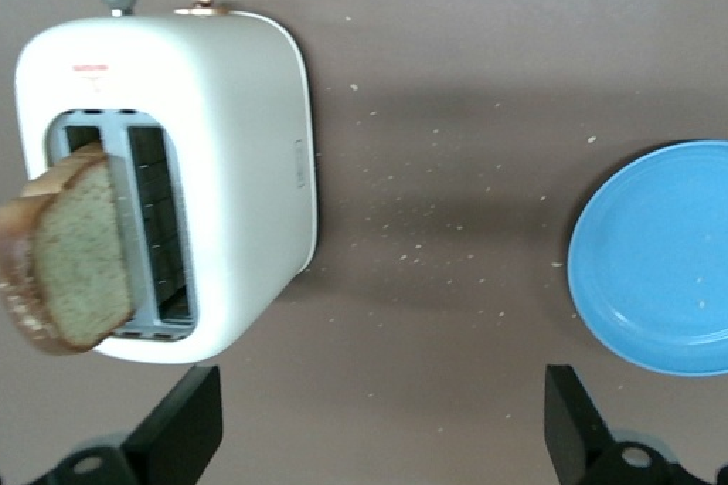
To center the toaster on the tool axis, the gripper moves 118 mm left and 89 mm up.
The remaining forward travel before the fingers are even with the blue plate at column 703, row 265 is 275 mm.
In camera coordinates, the toaster has a depth of 308 mm.
